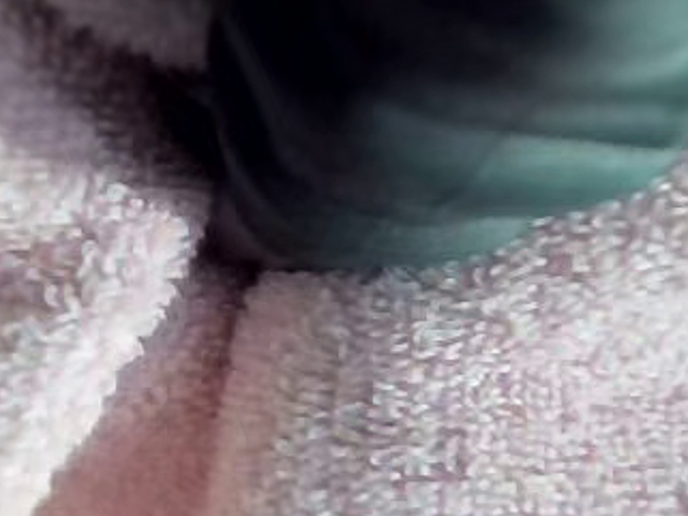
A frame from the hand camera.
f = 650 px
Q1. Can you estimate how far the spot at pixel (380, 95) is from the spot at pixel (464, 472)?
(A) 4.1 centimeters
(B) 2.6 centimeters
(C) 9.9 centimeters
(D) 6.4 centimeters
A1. A

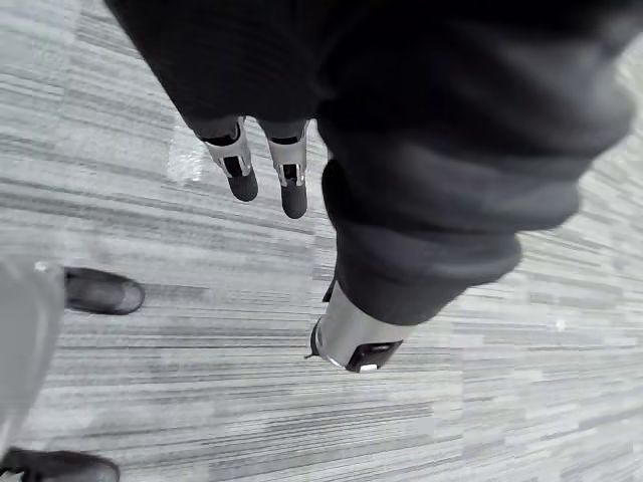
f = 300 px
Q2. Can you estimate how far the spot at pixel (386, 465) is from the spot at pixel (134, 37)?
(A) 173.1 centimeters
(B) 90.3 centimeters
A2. B

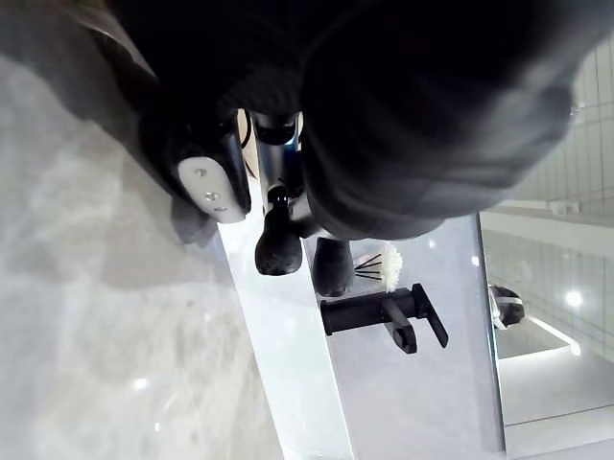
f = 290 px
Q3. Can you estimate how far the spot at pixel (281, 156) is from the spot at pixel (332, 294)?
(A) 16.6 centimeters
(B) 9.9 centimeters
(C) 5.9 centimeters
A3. C

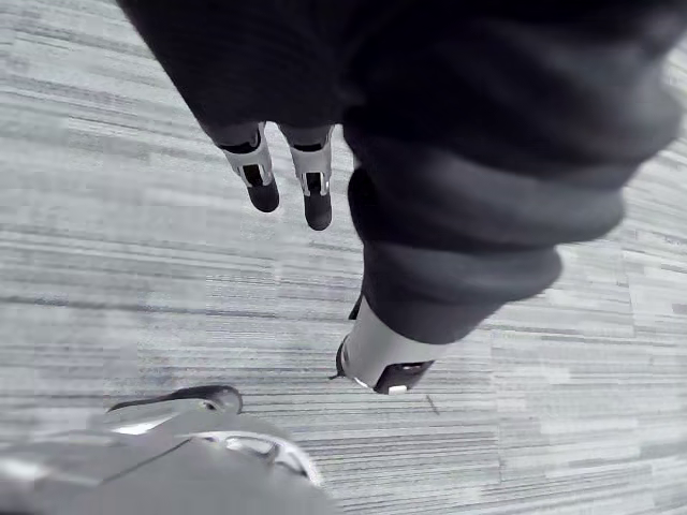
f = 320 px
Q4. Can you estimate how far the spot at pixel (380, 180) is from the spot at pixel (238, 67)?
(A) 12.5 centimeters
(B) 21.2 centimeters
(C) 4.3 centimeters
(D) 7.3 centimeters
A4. C

